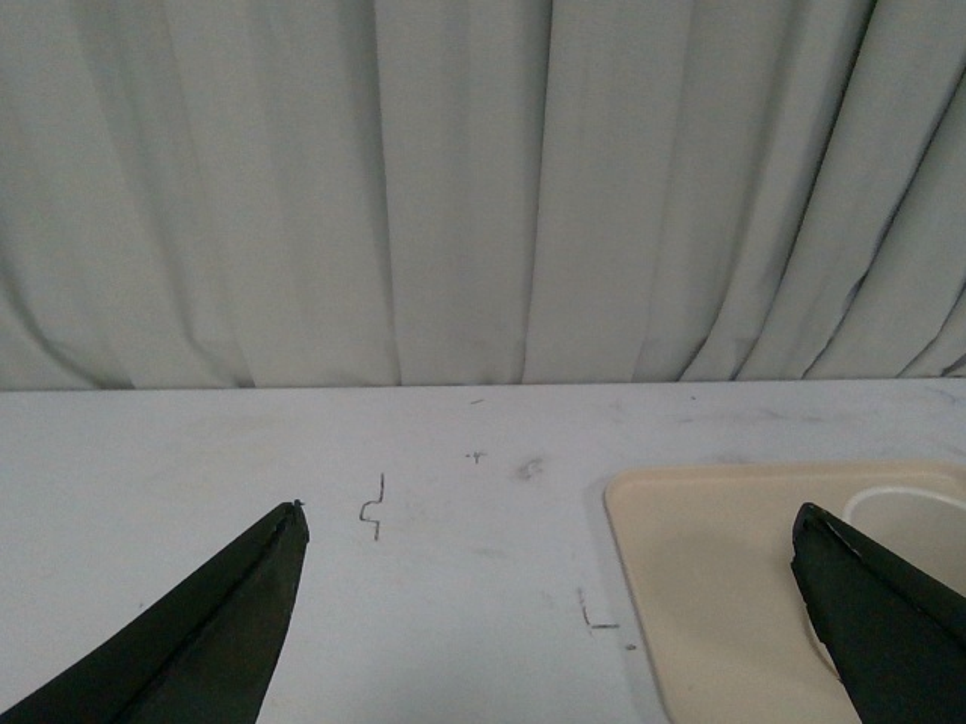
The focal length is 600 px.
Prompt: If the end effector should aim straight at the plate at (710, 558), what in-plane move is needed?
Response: Right 147 millimeters, down 246 millimeters.

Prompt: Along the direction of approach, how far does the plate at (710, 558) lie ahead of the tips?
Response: Around 212 millimeters.

